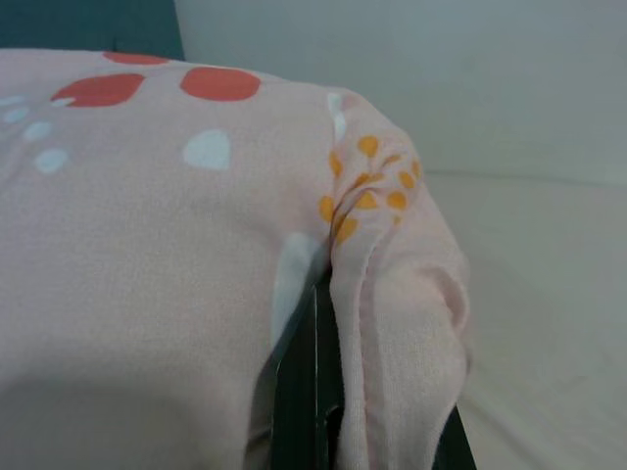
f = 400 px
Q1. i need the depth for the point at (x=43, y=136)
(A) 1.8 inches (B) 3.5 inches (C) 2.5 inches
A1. (B)

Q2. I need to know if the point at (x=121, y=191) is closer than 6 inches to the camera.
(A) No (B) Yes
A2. (B)

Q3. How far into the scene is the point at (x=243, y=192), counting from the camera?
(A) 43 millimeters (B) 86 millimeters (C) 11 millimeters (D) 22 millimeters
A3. (B)

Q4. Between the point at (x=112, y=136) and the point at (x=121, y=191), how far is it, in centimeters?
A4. 1.8 centimeters

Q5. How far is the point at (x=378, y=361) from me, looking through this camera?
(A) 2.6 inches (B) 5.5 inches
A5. (A)

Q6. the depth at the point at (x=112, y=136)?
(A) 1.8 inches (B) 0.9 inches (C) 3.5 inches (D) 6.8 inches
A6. (C)

